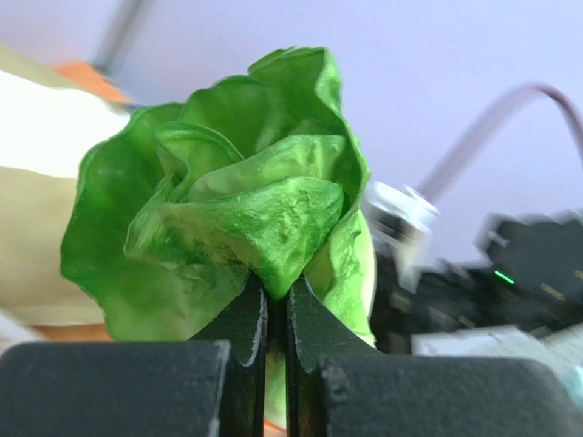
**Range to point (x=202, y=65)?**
77.6 centimeters

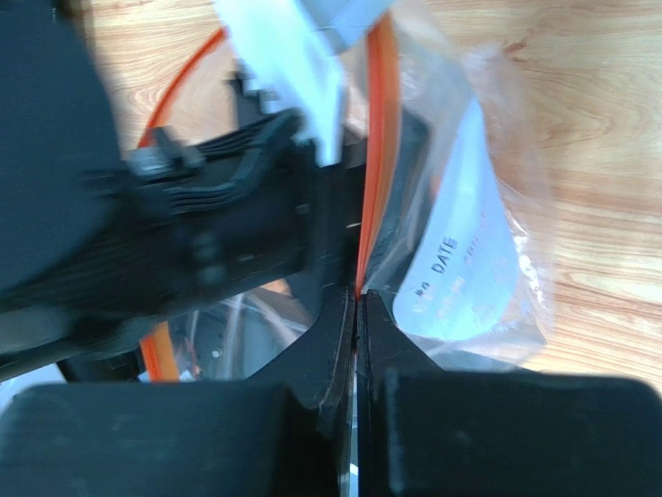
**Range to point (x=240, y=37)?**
15.4 centimeters

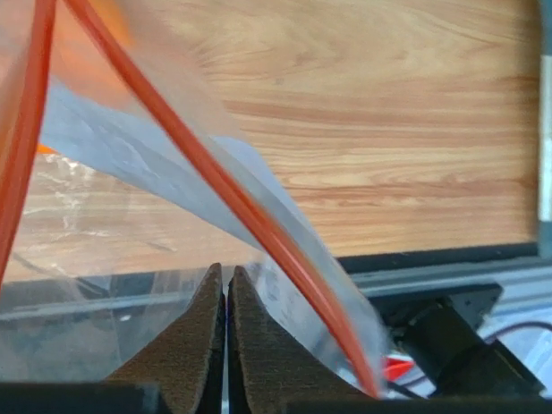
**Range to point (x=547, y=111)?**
44.6 centimeters

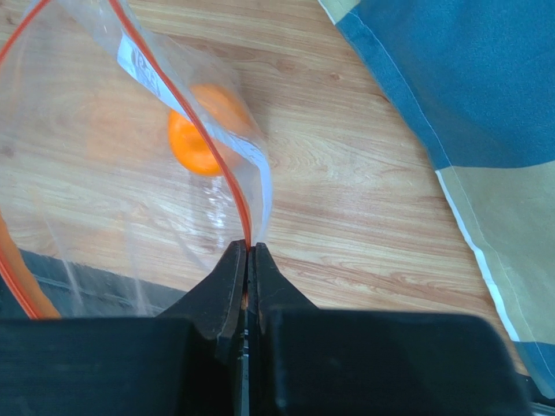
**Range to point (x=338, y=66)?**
37.0 centimeters

